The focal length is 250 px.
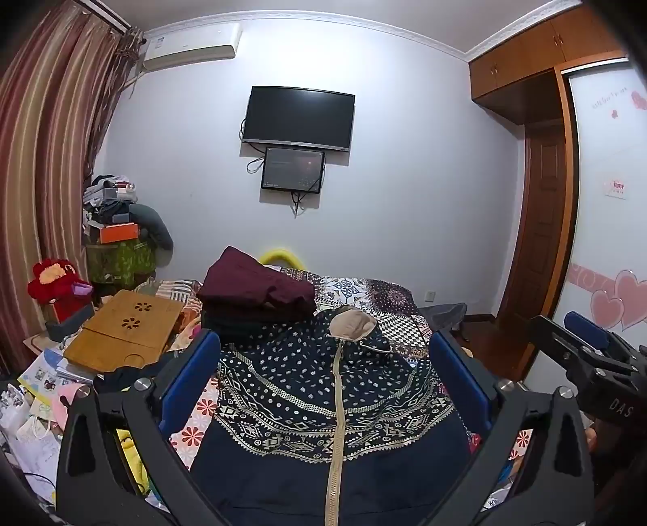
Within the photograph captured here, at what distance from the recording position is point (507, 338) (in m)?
1.744

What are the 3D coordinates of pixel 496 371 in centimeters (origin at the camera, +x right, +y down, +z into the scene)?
(122.9, 78.3, 131.8)

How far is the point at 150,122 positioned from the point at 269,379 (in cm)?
203.6

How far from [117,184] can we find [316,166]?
146.4cm

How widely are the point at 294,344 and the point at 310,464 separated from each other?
33.7cm

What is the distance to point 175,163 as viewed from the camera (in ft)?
4.909

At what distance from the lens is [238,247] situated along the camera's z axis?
1715 millimetres

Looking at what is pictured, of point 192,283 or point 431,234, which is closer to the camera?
point 192,283

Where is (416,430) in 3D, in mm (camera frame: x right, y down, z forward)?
(147, 269, 307)

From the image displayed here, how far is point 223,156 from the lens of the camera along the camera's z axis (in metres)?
1.536

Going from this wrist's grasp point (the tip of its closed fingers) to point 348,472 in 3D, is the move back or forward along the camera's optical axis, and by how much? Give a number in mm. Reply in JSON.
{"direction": "forward", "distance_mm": 90}

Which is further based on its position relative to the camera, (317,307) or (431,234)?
(431,234)

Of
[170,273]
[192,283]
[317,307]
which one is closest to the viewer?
[317,307]

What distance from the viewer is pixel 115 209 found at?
1.151 m

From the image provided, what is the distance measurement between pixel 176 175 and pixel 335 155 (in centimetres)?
117.3

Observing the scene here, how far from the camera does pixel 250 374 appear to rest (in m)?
0.477

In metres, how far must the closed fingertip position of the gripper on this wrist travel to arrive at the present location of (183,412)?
0.083

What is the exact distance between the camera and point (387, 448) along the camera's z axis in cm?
26.1

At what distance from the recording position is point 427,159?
5.469 ft

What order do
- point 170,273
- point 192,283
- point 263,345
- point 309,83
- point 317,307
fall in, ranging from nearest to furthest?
point 263,345 → point 317,307 → point 192,283 → point 309,83 → point 170,273

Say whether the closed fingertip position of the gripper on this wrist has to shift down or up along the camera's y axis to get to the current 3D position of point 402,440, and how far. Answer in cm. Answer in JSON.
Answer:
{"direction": "down", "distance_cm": 22.6}

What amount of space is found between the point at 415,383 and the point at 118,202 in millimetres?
1832

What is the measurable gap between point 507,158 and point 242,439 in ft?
8.643

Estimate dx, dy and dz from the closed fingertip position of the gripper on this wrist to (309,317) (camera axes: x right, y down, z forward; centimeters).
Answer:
(-3.7, 10.7, 48.9)

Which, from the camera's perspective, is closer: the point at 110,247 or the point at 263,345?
the point at 263,345

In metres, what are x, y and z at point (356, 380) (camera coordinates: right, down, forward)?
(0.071, 0.265, 0.503)

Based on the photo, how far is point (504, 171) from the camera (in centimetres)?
173.7
